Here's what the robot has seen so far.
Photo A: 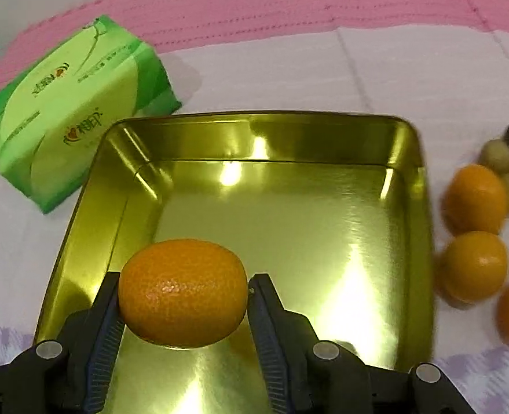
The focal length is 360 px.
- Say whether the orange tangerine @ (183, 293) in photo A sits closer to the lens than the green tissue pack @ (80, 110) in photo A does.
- Yes.
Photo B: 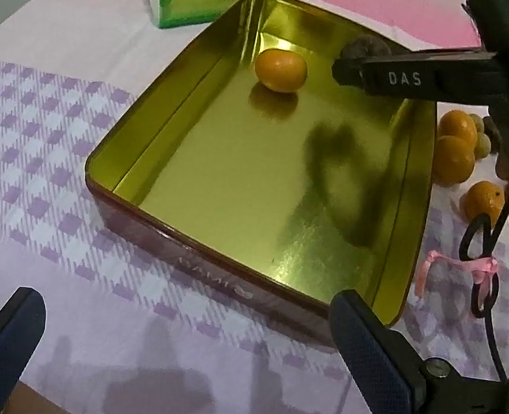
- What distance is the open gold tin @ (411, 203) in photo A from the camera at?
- Around 17.4 cm.
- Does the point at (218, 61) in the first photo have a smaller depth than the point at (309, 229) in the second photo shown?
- No.
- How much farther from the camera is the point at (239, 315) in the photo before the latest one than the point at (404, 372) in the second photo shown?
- 3.5 cm.
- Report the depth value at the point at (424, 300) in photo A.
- Around 13.9 cm.
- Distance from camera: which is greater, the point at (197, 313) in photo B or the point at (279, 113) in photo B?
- The point at (279, 113) in photo B.
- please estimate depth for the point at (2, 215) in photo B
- Around 18.8 cm.
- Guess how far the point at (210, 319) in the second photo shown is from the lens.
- Around 18.7 cm.
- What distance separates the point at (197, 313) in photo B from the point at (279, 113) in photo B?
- Around 15.8 cm.
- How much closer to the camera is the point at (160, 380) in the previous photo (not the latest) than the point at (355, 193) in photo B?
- 6.9 cm.
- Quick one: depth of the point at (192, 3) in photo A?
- Around 31.7 cm.
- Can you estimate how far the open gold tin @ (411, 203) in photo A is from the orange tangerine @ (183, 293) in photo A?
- Around 13.0 cm.
